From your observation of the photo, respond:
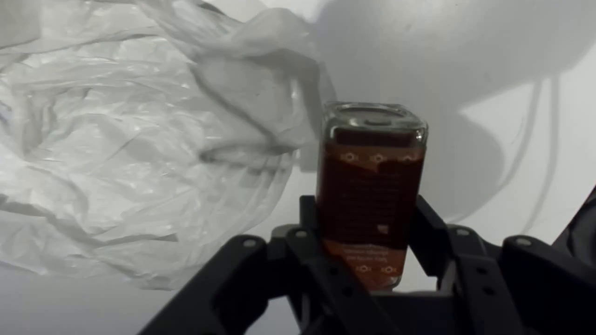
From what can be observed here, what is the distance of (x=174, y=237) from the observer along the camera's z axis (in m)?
0.34

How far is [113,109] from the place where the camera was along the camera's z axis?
279 mm

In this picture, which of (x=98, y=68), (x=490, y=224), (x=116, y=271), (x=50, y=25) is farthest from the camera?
(x=490, y=224)

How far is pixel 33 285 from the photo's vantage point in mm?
359

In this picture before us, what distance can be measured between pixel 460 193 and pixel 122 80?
13.30 inches

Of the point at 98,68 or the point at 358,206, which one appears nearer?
the point at 358,206

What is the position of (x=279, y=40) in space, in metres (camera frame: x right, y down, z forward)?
(-0.015, -0.097, 0.257)

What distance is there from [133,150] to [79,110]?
0.167 ft

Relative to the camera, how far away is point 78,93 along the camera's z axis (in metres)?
0.27

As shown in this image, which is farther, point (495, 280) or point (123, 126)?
point (123, 126)

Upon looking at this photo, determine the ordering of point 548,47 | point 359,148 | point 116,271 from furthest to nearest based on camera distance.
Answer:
point 116,271, point 548,47, point 359,148

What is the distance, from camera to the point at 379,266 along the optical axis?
154 millimetres

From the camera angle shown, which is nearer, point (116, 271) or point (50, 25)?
point (50, 25)

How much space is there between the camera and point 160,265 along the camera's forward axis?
0.34 m

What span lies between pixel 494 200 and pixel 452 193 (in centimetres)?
4.9

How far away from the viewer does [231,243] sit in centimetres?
11.8

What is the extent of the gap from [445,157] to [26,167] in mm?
386

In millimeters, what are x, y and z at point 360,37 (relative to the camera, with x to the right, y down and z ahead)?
(48, -104, 269)

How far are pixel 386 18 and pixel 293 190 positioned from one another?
173 mm

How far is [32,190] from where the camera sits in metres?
0.31

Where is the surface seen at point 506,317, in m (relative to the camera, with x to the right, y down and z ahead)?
(0.046, 0.033, 0.076)

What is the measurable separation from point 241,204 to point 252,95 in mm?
117

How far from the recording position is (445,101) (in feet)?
1.00
